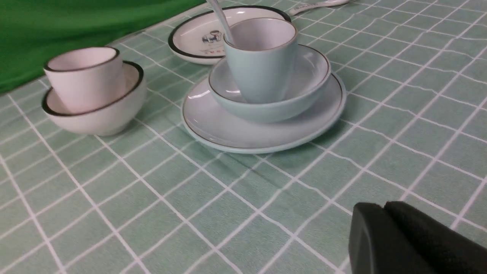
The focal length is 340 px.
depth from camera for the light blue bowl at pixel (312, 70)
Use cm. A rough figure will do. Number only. 37
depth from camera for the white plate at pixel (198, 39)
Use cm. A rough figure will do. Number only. 55
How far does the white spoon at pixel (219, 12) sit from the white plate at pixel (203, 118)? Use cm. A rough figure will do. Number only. 11
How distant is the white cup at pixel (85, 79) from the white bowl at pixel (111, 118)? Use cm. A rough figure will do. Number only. 5
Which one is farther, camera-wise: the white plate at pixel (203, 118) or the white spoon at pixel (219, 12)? white plate
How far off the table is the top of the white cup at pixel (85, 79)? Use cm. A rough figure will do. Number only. 9
